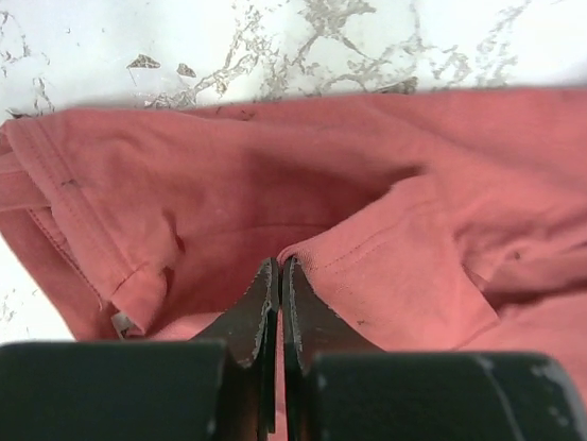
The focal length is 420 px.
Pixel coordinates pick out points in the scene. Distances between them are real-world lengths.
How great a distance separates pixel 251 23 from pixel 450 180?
130 mm

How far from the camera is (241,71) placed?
8.03 inches

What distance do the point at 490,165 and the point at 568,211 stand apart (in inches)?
2.25

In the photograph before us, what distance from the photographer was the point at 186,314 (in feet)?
0.707

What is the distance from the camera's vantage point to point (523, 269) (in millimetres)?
244

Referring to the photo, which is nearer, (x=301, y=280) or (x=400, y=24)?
(x=301, y=280)

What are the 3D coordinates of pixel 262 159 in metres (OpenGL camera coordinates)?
(-0.016, 0.030, -0.209)

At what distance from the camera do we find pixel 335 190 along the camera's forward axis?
0.719ft

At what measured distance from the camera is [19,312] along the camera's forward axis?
0.751 feet

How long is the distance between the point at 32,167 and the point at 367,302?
0.169 m

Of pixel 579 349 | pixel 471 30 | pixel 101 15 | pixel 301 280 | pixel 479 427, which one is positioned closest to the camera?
pixel 479 427

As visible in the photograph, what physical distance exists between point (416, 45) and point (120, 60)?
14.7 centimetres

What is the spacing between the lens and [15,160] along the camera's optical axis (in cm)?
19.1

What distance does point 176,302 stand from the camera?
0.217 meters

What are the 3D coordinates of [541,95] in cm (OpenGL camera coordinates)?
(13.3, 6.7, -22.2)

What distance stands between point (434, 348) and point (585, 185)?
0.412ft

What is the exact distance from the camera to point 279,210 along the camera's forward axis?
0.722 feet

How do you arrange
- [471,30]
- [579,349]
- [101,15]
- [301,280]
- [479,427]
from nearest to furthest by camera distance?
[479,427] → [301,280] → [101,15] → [471,30] → [579,349]

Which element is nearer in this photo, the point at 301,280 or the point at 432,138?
the point at 301,280

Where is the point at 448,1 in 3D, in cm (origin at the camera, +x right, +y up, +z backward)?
(7.7, 10.9, -20.6)

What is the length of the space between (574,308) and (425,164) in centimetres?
13.7

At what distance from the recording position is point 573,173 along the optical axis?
23.3cm

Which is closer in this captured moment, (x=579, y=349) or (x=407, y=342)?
(x=407, y=342)
